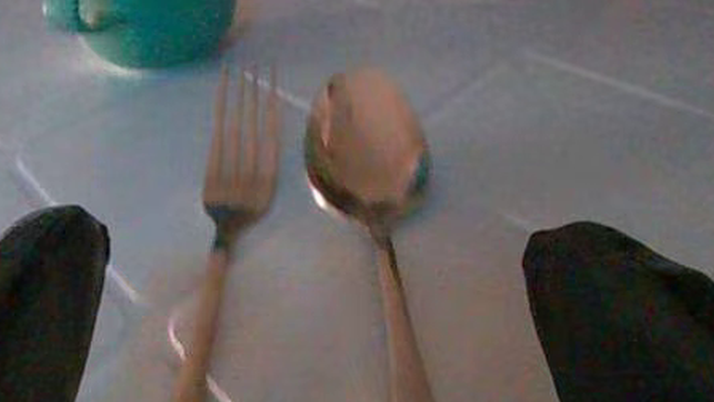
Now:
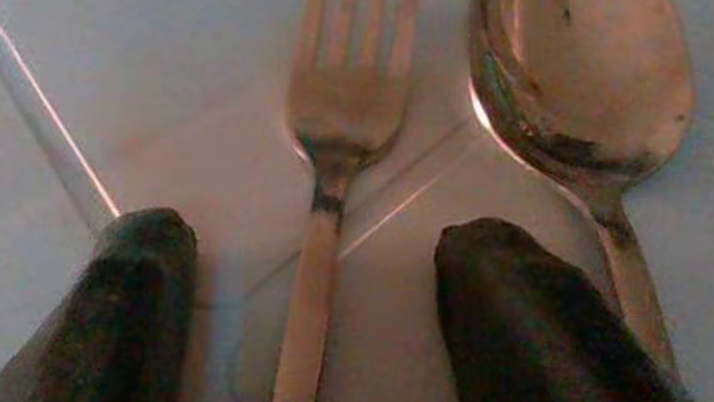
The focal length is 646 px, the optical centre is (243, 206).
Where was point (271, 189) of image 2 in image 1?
[192, 242]
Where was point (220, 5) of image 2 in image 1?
[162, 147]
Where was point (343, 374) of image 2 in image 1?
[230, 325]
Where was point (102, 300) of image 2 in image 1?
on the gripper
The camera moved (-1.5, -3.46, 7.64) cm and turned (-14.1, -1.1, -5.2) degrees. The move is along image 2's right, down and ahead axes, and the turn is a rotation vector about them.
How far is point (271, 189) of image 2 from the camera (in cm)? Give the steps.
In image 1: (192, 242)
Lens distortion: small
With the camera's turn undone = (192, 242) rotated by (14.1, 1.1, 5.2) degrees = (208, 77)
Shift in y = 77 - 189 = -112 px
Pixels from centre = 77 - 206 = -129 px
Depth = (focal length * move down - pixels from centre * move ahead) / shift = (646 * (-3.46) - (-129) * 7.64) / (-112) = (-2235.16 - (-985.56)) / (-112) = -1249.6 / (-112) = 11.2 cm
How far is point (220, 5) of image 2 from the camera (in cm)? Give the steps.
In image 1: (162, 147)
Lens distortion: small
With the camera's turn undone = (162, 147) rotated by (14.1, 1.1, 5.2) degrees = (184, -27)
Shift in x = 184 - 220 = -36 px
Pixels from centre = 184 - 243 = -59 px
Depth = (focal length * move right - pixels from centre * move ahead) / shift = (646 * (-1.5) - (-59) * 7.64) / (-36) = (-969 - (-450.76)) / (-36) = -518.24 / (-36) = 14.4 cm
